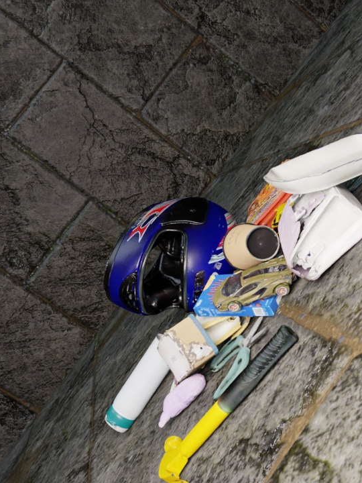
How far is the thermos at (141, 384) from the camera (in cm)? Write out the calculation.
Edges: (159, 341), (105, 421)
Real span parallel to the image plane ≈ 21.0 cm
Apparent span = sqrt((159 - 105)^2 + (421 - 341)^2) = 97 px
Focal length ≈ 620 px
Distance from the camera = focal length * real span / apparent span = 620 * 21.0 / 97 = 134.2 cm
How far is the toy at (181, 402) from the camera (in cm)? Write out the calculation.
Edges: (204, 378), (158, 424)
Real span parallel to the image plane ≈ 11.7 cm
Apparent span = sqrt((204 - 158)^2 + (424 - 378)^2) = 65 px
Distance from the camera = focal length * real span / apparent span = 620 * 11.7 / 65 = 111.6 cm
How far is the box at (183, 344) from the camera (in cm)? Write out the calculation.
Edges: (163, 360), (207, 332)
Real span parallel to the image plane ≈ 9.4 cm
Apparent span = sqrt((207 - 163)^2 + (360 - 332)^2) = 52 px
Distance from the camera = focal length * real span / apparent span = 620 * 9.4 / 52 = 112.1 cm
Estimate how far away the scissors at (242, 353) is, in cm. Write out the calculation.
Edges: (267, 330), (213, 393)
Real span parallel to the image plane ≈ 13.9 cm
Apparent span = sqrt((267 - 213)^2 + (393 - 330)^2) = 83 px
Distance from the camera = focal length * real span / apparent span = 620 * 13.9 / 83 = 103.8 cm
